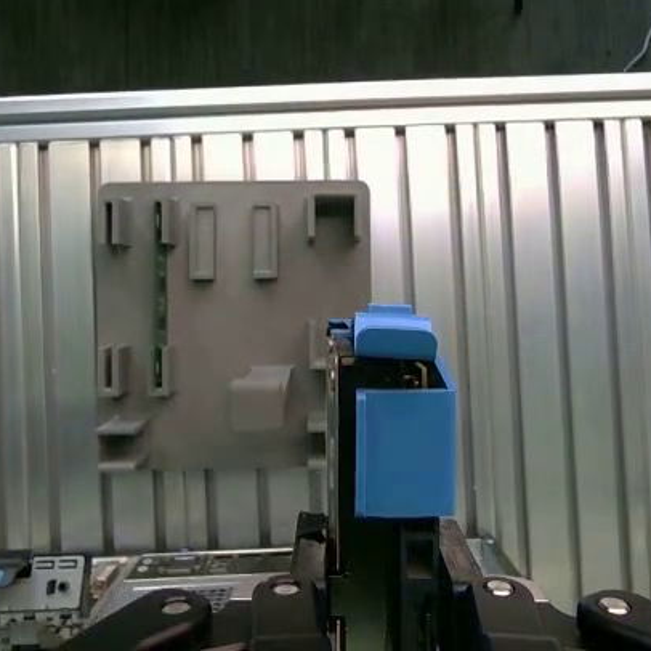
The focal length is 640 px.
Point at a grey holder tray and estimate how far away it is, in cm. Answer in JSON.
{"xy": [222, 278], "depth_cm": 47.7}
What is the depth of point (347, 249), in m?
0.48
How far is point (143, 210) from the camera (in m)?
0.48
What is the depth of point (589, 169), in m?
0.50
